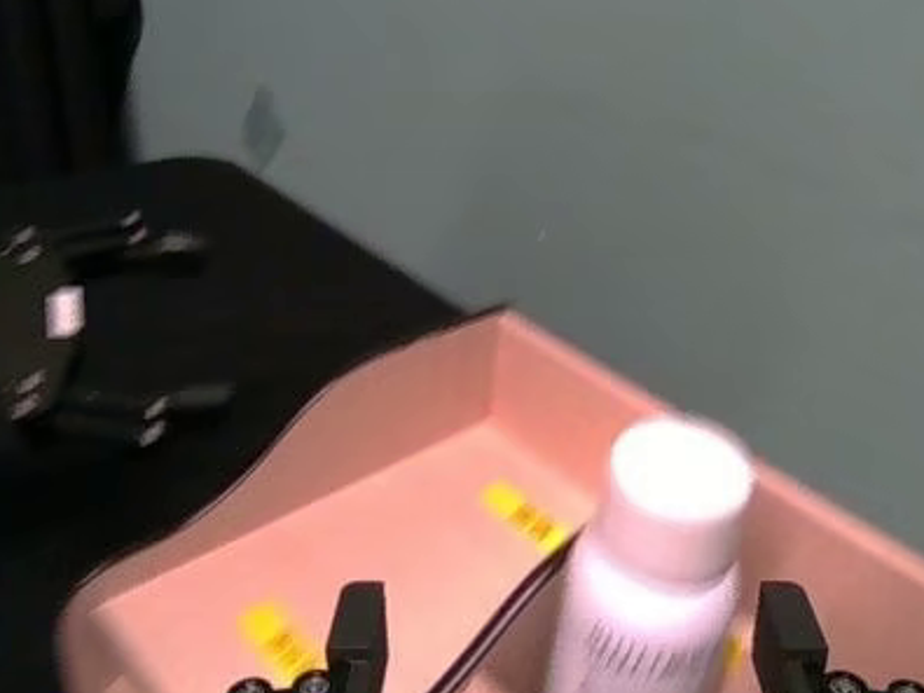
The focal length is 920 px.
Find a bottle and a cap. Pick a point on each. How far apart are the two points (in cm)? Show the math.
Bottle: at (653, 567), depth ~ 21.4 cm
Cap: at (667, 520), depth ~ 20.7 cm
Difference across the image ~ 1.3 cm
Depth difference = 21.4 - 20.7 = 0.7 cm
Straight-line distance = sqrt(difference across the image**2 + depth difference**2) = sqrt(1.3**2 + 0.7**2) = 1.5 cm
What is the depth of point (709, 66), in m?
0.471
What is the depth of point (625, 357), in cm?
57.0
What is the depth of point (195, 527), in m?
0.310
